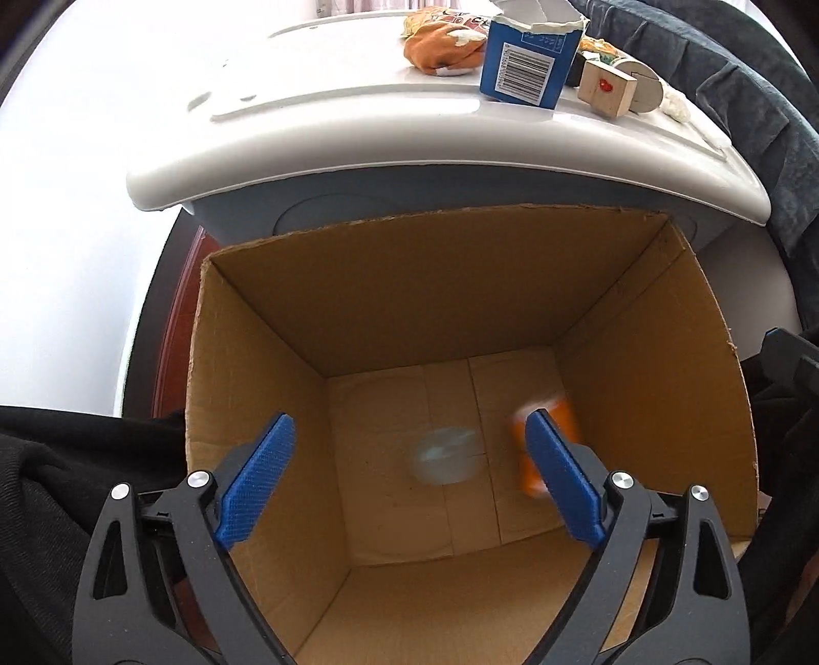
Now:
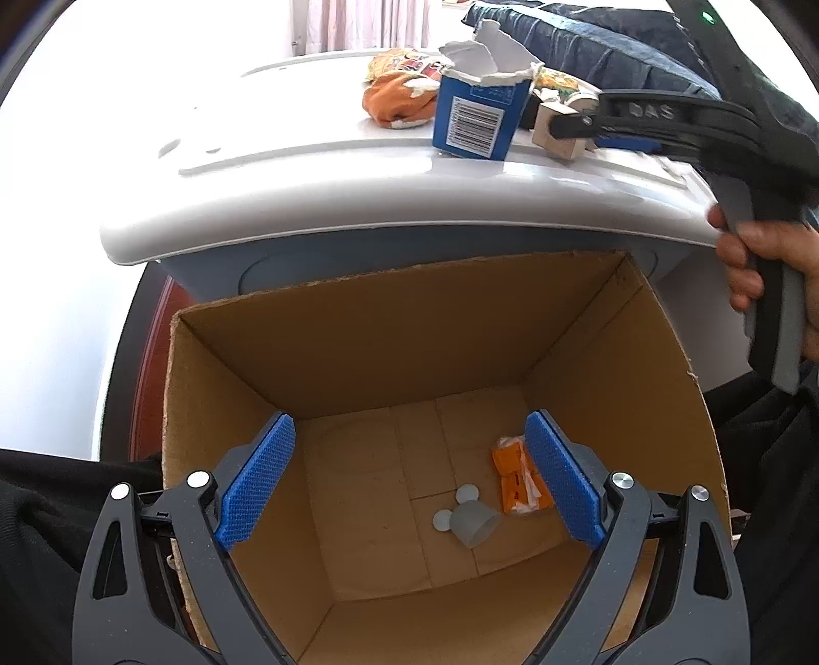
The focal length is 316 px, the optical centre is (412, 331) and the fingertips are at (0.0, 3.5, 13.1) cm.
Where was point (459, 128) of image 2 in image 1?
[509, 75]
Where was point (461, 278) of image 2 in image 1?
[507, 225]
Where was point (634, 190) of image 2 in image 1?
[677, 153]
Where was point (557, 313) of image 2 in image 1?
[597, 274]
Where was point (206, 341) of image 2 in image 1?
[237, 285]
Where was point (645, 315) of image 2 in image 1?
[686, 281]
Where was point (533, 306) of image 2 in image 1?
[574, 263]
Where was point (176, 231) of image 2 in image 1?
[208, 170]
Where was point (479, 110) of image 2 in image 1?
[529, 56]
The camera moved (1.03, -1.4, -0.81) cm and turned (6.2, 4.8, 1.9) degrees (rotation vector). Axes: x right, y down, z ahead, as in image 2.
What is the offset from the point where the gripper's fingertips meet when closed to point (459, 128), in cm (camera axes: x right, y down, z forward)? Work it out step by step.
In image 1: (509, 75)
Lens distortion: too large to triangulate
Estimated depth ≈ 15.8 cm
Right of the camera ≈ 2.8 cm
Down from the camera ≈ -12.1 cm
Offset = (right, down, depth) - fingertips = (2.8, -12.1, 15.8) - (0.0, 3.5, 13.1) = (2.8, -15.6, 2.7) cm
Between the fingers? no
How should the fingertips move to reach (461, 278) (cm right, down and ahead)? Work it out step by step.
In image 1: (507, 225)
Lens distortion: too large to triangulate
Estimated depth ≈ 20.8 cm
Right of the camera = (x - centre x) × depth / focal length = (461 - 412) × 20.8 / 316 = 3.2 cm
Down from the camera = (y - centre y) × depth / focal length = (278 - 331) × 20.8 / 316 = -3.5 cm
Offset = (right, down, depth) - fingertips = (3.2, -3.5, 20.8) - (0.0, 3.5, 13.1) = (3.2, -7.0, 7.7) cm
Between the fingers? no
